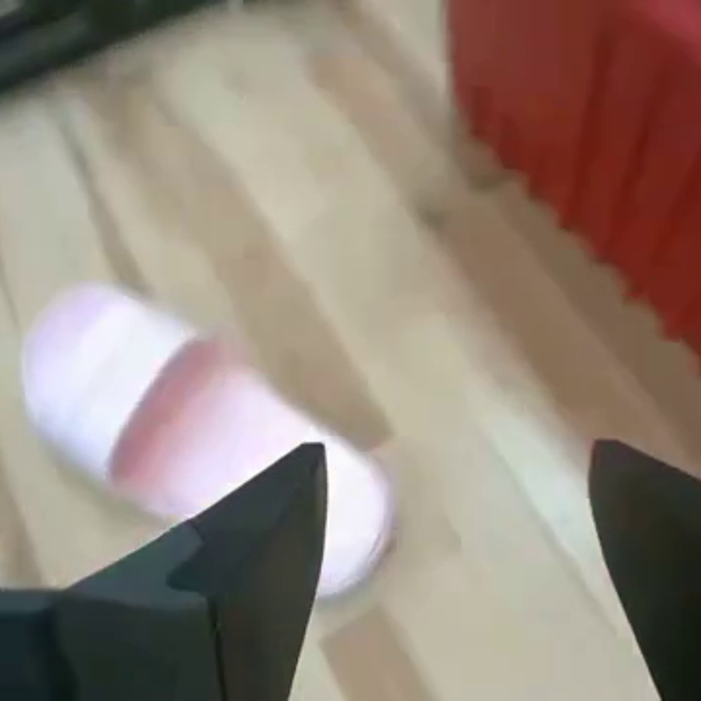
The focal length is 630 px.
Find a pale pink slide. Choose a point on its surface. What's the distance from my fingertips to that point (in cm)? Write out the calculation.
Where the fingertips would meet: at (462, 461), depth ≈ 10.9 cm
Pale pink slide: at (154, 409), depth ≈ 34.9 cm
Forward = object depth − fingertip depth = 34.9 − 10.9 = 24.0 cm
Right of the fingertips ≈ -14.7 cm
Down from the fingertips ≈ 1.3 cm
Straight-line distance = √(forward² + right² + down²) = √(24.0² + (-14.7)² + 1.3²) = 28.2 cm
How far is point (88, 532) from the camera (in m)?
0.360
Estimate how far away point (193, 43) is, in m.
0.523
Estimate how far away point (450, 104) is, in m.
0.472
